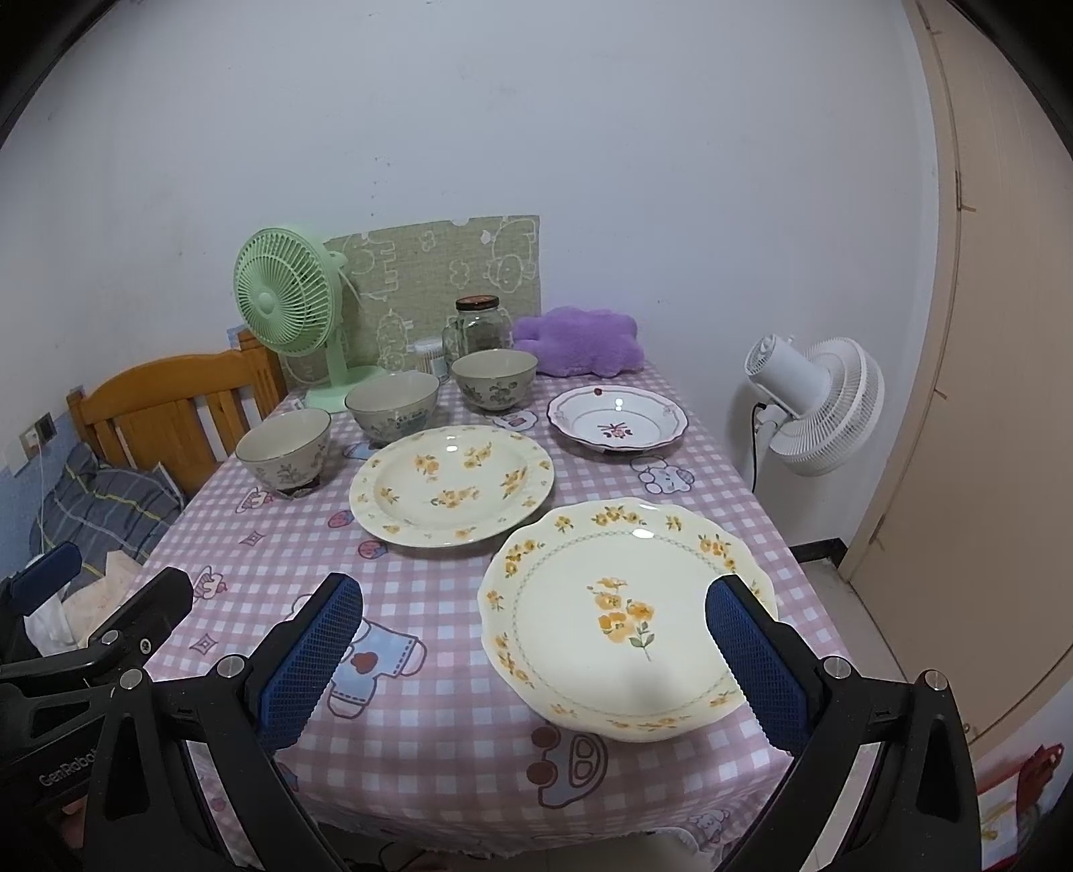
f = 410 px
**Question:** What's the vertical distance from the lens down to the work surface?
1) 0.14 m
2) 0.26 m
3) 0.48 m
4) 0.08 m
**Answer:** 2

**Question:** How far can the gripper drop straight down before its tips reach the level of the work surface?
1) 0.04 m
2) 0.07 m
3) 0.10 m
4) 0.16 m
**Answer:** 4

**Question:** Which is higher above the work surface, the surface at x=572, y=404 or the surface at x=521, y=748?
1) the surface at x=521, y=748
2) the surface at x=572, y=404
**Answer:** 2

